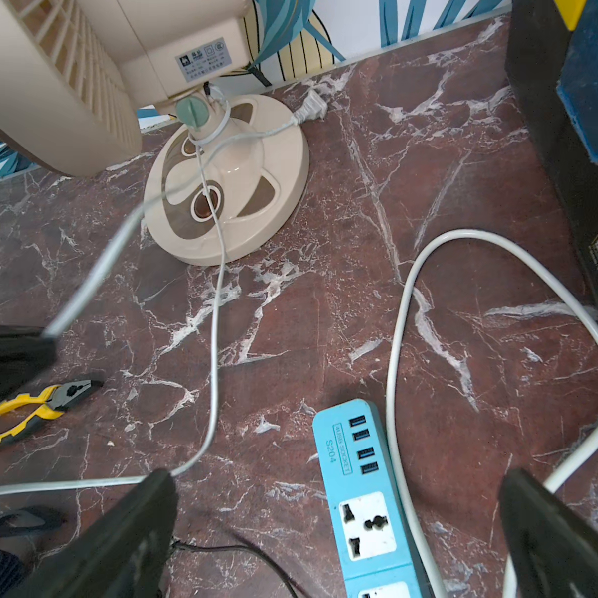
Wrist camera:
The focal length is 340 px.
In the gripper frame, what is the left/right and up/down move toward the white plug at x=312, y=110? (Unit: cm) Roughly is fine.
3 centimetres left and 9 centimetres up
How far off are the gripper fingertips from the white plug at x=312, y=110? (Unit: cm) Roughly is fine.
41 centimetres
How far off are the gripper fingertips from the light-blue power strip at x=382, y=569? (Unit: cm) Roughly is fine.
18 centimetres
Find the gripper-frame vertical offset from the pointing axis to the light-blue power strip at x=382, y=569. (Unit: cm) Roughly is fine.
17 centimetres down
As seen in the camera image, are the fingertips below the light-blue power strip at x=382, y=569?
no
